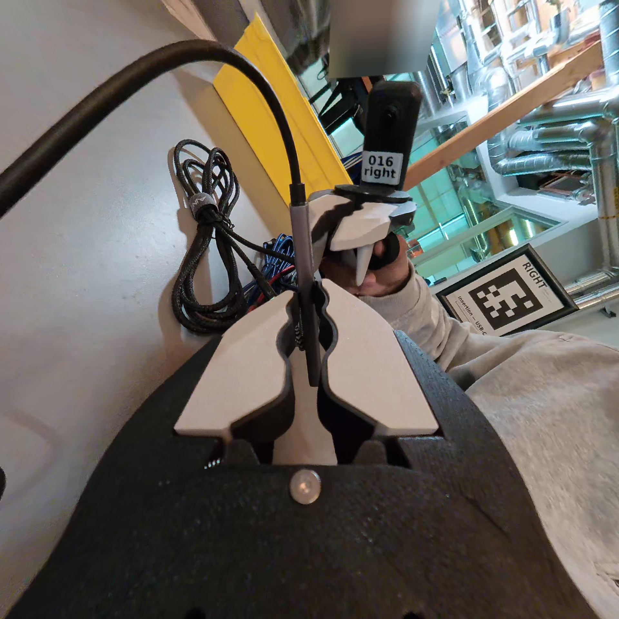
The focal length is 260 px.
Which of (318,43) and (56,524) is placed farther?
(318,43)

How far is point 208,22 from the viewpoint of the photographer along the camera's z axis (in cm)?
55.3

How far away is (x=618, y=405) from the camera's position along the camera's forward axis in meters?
0.262

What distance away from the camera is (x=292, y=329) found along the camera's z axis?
10.5cm

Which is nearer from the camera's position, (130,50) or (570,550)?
(570,550)

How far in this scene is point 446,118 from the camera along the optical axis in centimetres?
405.2

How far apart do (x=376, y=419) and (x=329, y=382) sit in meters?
0.016

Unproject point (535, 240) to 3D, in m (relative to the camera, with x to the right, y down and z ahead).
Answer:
(2.380, -0.732, 2.737)

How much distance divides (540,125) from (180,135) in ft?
12.725

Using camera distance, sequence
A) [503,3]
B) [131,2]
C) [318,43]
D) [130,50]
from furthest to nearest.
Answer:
[503,3] > [318,43] > [131,2] > [130,50]

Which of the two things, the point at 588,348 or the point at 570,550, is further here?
the point at 588,348

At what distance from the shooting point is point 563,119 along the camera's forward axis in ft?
7.229

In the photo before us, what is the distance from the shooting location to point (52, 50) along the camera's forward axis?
153mm

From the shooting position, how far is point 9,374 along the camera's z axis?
0.079 m

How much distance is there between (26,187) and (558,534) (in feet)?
1.224

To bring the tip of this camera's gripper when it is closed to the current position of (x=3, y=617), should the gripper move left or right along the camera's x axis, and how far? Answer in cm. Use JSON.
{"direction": "left", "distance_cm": 7.0}

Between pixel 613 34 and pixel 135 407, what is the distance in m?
3.249

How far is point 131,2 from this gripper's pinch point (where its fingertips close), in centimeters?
39.4

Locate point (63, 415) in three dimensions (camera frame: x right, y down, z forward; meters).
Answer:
(-0.081, 0.035, 0.085)

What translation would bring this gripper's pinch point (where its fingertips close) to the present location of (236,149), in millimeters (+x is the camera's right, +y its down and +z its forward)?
(-96, -202, 202)

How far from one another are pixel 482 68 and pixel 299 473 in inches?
198.07

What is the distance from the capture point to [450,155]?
253.4 cm

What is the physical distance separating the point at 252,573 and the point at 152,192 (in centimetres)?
20.0

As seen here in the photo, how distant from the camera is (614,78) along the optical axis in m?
1.843

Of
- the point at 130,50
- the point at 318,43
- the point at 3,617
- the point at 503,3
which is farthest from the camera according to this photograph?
the point at 503,3

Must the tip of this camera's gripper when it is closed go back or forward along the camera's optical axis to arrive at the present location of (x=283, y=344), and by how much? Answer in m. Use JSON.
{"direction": "back", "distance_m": 0.047}

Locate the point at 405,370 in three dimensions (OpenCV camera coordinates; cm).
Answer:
(2.9, 1.9, 7.9)
